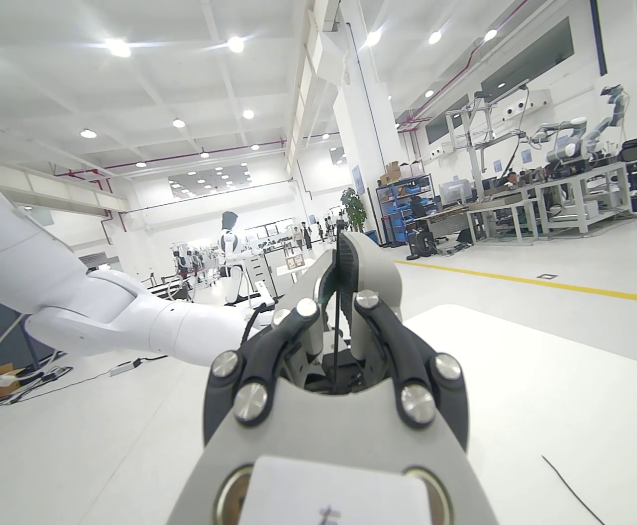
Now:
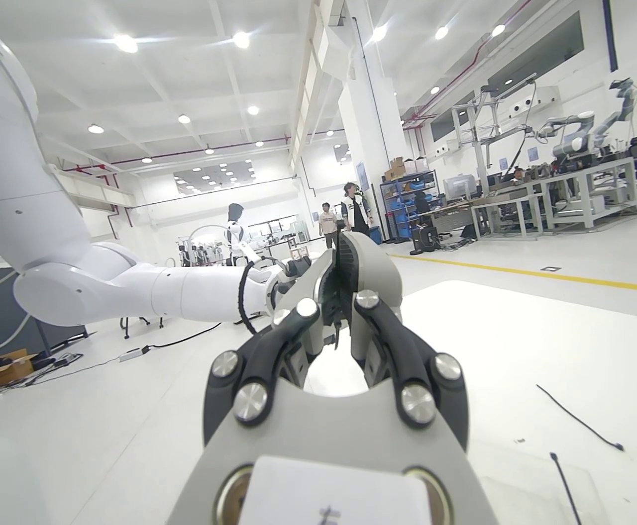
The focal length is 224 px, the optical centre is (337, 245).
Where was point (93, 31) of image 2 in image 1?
[85, 36]
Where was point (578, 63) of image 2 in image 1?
[568, 67]
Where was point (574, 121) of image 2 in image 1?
[566, 127]
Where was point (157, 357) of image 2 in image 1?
[149, 371]
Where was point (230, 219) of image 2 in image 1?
[223, 228]
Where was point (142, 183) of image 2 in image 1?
[136, 187]
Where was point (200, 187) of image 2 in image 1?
[195, 191]
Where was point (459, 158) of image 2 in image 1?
[454, 160]
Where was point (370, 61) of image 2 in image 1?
[364, 66]
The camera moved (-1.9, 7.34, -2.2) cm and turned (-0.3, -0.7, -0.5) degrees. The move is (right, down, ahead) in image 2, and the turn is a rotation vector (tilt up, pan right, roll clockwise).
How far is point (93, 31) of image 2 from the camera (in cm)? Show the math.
Same point in image 1: (85, 36)
Lens distortion: too large to triangulate
Depth by eye ≈ 332.8 cm
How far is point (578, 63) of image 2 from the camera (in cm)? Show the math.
Same point in image 1: (568, 67)
Lens distortion: small
Without the rotation = (568, 67) rotated by (0.3, 0.7, 0.5) degrees = (576, 65)
Shift in x = 576 − 578 = -2 px, too small to triangulate
Depth by eye ≈ 425.2 cm
